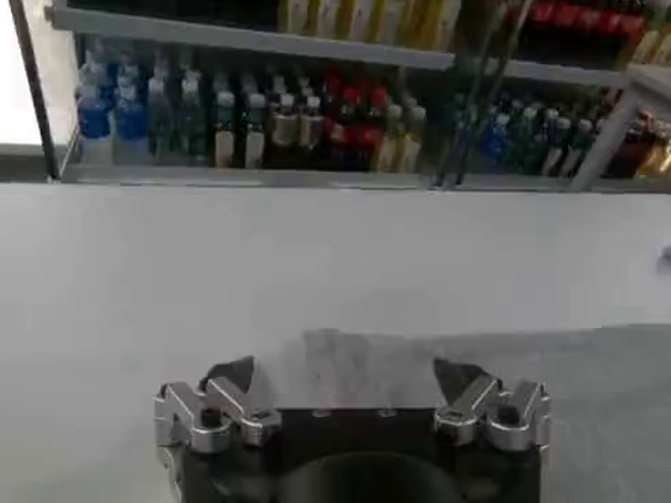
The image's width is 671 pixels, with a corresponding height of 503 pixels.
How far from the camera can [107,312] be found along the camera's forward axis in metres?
0.239

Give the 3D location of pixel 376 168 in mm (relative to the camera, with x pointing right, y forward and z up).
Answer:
(111, 1254, 228)

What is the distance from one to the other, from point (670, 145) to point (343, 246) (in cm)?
165.0

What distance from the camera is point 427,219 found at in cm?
37.4

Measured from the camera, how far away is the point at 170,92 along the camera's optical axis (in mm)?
996

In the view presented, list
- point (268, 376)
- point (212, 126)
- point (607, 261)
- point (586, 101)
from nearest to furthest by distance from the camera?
point (268, 376), point (607, 261), point (212, 126), point (586, 101)

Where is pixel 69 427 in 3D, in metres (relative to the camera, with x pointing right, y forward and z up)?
(-0.115, 0.188, -0.076)

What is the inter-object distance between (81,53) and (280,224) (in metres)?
1.105

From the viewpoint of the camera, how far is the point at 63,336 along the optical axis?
222 mm

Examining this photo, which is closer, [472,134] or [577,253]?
[577,253]

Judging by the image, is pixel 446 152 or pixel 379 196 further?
pixel 446 152

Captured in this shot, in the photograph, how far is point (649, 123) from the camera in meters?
1.470

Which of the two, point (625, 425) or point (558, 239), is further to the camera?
point (558, 239)

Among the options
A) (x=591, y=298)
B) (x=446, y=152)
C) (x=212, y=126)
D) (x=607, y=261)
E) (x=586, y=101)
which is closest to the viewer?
(x=591, y=298)

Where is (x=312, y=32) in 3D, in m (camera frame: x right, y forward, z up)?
(-0.053, 1.008, 0.489)

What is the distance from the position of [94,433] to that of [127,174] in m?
0.965

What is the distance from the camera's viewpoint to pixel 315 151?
3.846 feet

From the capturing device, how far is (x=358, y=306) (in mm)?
279

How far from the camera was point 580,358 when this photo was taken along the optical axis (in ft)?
0.922

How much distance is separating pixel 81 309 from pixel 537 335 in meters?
0.272

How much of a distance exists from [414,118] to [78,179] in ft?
2.746

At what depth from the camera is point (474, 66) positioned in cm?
106.8

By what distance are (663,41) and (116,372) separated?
5.293ft
